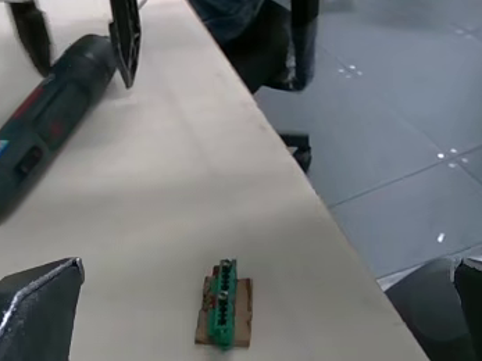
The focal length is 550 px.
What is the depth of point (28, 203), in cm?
34.2
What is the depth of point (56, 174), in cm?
35.8
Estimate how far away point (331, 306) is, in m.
0.28
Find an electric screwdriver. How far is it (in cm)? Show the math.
Position in the image: (39, 127)
Endpoints: (18, 108), (63, 145)
Apparent size = sqrt((63 - 18)**2 + (145 - 108)**2) = 58 px
Real size ~ 3.6 cm
Depth = focal length * real size / apparent size = 550 * 3.6 / 58 = 34.1 cm
